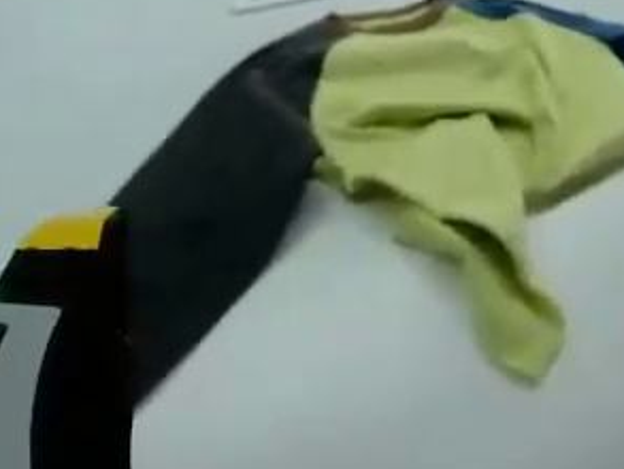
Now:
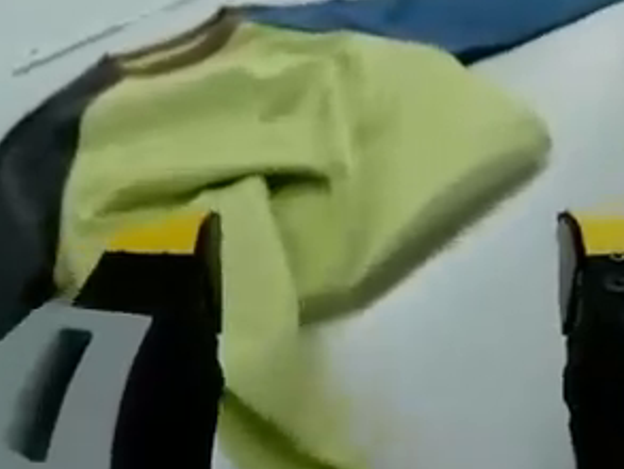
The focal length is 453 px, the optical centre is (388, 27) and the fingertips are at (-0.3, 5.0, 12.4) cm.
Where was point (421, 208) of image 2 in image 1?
[594, 150]
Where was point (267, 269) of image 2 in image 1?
[504, 166]
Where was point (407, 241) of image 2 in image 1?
[585, 168]
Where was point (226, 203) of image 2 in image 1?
[461, 127]
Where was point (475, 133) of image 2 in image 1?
out of view
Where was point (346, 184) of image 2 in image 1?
[552, 126]
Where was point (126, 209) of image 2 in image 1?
[373, 125]
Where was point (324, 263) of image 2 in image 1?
[534, 171]
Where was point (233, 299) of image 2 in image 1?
[481, 181]
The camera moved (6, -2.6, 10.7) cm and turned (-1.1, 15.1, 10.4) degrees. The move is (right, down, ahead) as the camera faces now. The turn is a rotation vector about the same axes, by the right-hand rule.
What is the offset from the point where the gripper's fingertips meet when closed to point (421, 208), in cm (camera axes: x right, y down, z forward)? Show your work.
Match in image 1: (594, 150)
Lens distortion: large, but it mostly cancels out here
Corrected for the turn = (594, 150) rotated by (1.1, -15.1, -10.4) degrees = (479, 106)
Disparity in y = 106 − 208 = -102 px
Pixels from centre = 106 − 27 = 79 px
Depth = (focal length × move down − pixels from centre × move ahead) ÷ disparity = (453 × (-2.6) − 79 × 10.7) ÷ (-102) = (-1177.8 − 845.3) ÷ (-102) = -2023.1 ÷ (-102) = 19.8 cm
Right of the camera ≈ 1.5 cm
Down from the camera ≈ 8.4 cm
From the fingertips = (right, down, depth) − fingertips = (1.5, 8.4, 19.8) − (-0.3, 5.0, 12.4) = (1.8, 3.4, 7.4) cm
Between the fingers? no
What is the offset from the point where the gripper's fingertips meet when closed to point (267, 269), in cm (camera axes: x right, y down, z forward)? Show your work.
Match in image 1: (504, 166)
Lens distortion: too large to triangulate
Depth ≈ 15.5 cm
Right of the camera ≈ -4.8 cm
Down from the camera ≈ 9.5 cm
From the fingertips = (right, down, depth) − fingertips = (-4.8, 9.5, 15.5) − (-0.3, 5.0, 12.4) = (-4.5, 4.5, 3.1) cm
Between the fingers? no
